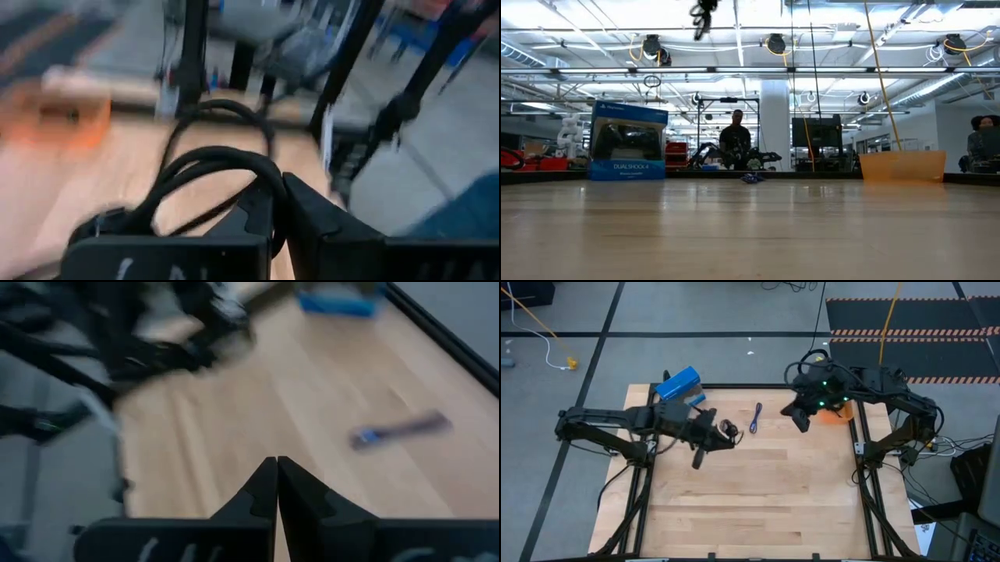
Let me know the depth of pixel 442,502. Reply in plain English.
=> About 36.9cm.
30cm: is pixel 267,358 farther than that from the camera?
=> Yes
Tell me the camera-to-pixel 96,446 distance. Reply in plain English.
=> It's about 75.8cm away.
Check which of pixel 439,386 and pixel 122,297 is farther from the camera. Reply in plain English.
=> Pixel 439,386 is deeper.
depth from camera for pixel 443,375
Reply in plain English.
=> Depth: 43.3cm.
